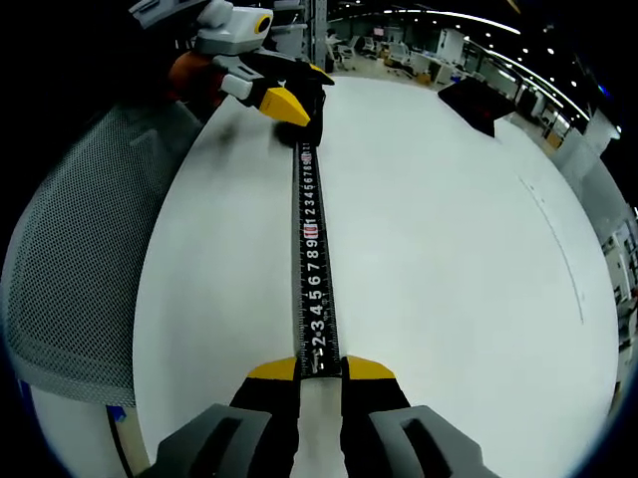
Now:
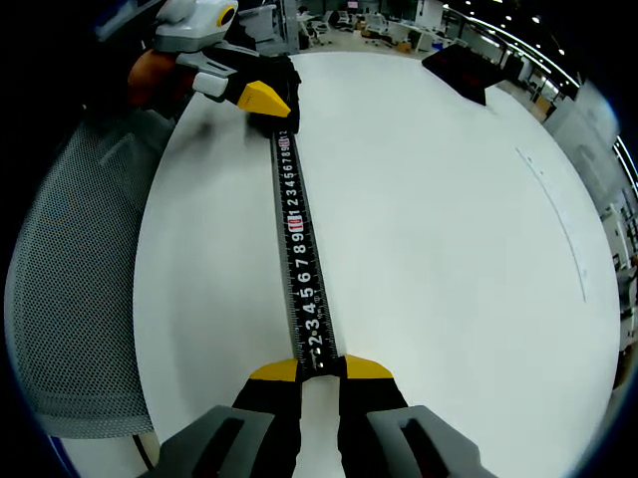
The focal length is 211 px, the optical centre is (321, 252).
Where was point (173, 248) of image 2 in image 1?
[187, 239]
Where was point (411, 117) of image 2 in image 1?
[426, 144]
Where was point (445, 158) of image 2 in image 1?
[455, 185]
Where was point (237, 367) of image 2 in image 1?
[232, 364]
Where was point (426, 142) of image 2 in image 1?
[438, 169]
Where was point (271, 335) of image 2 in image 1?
[273, 333]
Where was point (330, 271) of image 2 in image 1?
[339, 277]
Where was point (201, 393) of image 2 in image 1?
[192, 384]
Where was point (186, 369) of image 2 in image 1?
[181, 357]
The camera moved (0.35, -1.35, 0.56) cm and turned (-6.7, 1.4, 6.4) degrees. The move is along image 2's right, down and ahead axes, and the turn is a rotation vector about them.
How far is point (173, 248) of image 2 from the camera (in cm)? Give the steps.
Match in image 1: (187, 239)
Lens distortion: too large to triangulate
Depth ≈ 15.6 cm
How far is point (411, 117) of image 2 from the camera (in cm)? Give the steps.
Match in image 1: (426, 144)
Lens distortion: too large to triangulate
Depth ≈ 21.9 cm
